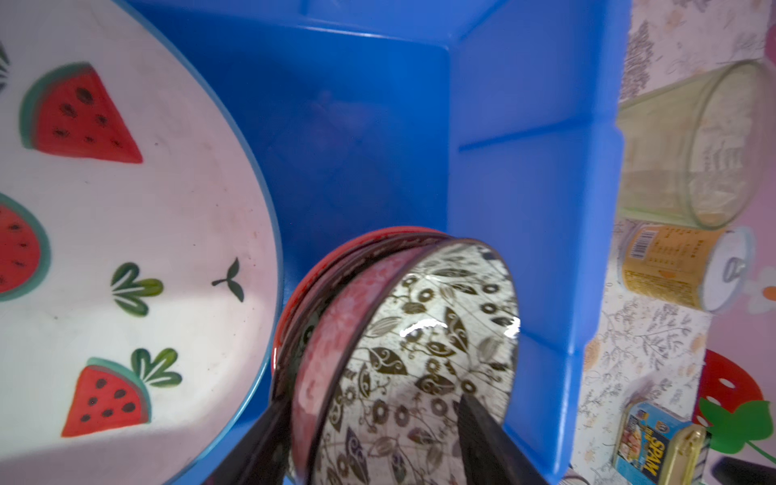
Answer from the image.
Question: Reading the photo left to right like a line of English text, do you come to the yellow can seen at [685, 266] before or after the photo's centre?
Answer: After.

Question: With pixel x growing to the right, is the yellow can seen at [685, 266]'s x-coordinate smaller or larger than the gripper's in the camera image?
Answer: Larger.

